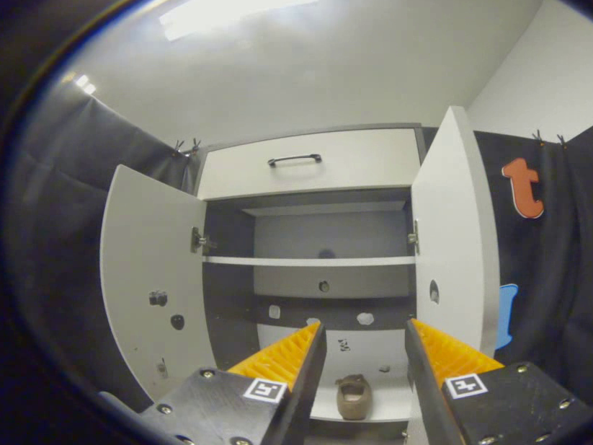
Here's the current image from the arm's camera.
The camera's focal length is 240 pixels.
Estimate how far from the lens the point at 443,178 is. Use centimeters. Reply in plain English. The estimated depth of the point at 443,178 from the camera is 20.8 centimeters.
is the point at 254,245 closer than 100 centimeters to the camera yes
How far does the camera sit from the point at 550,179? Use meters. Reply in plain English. Along the camera's viewing axis, the point at 550,179 is 0.500 meters out.
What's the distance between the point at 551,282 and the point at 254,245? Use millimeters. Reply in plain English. From the point at 551,282 to the point at 254,245 it is 1114 millimeters.
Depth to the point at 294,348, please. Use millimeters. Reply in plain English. The z-distance from the camera to the point at 294,348 is 114 millimeters.
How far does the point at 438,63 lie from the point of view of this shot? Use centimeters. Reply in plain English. The point at 438,63 has a depth from the camera of 139.6 centimeters.
